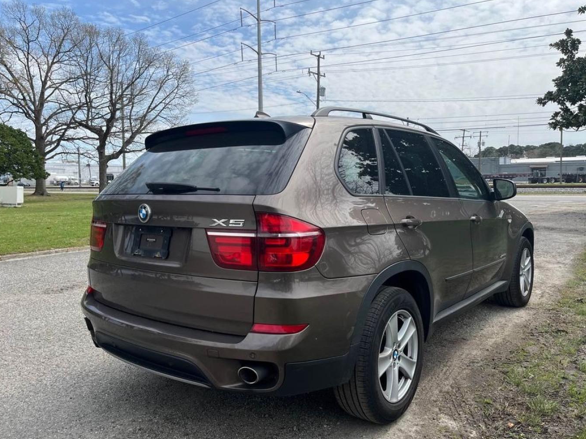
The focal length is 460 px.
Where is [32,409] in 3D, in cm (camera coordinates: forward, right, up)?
(286, -162, -118)

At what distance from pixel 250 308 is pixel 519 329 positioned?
3.15 meters

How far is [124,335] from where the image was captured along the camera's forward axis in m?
2.59

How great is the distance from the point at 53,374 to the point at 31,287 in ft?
10.5

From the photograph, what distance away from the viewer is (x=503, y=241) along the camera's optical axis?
4.37 meters

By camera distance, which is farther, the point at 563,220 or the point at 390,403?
the point at 563,220

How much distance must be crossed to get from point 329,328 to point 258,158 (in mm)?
966

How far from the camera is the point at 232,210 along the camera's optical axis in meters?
2.27

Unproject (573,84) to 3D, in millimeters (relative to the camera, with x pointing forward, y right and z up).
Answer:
(15825, 9540, 4622)

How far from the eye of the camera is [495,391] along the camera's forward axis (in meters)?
3.06

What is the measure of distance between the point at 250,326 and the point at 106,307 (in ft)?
3.70

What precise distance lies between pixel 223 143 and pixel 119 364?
1.99 m

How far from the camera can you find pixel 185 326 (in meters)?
2.40

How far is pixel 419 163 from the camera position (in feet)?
11.0

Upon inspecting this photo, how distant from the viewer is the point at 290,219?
7.29ft

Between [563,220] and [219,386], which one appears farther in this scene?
[563,220]

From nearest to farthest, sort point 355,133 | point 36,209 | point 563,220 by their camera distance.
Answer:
point 355,133
point 563,220
point 36,209

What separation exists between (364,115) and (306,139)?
0.84 meters

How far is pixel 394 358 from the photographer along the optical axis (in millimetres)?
2711

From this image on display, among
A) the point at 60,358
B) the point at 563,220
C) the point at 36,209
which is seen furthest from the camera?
the point at 36,209

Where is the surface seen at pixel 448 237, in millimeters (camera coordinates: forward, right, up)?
(3327, 1116, -127)

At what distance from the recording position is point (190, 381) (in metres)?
2.37

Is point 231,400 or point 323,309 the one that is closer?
point 323,309
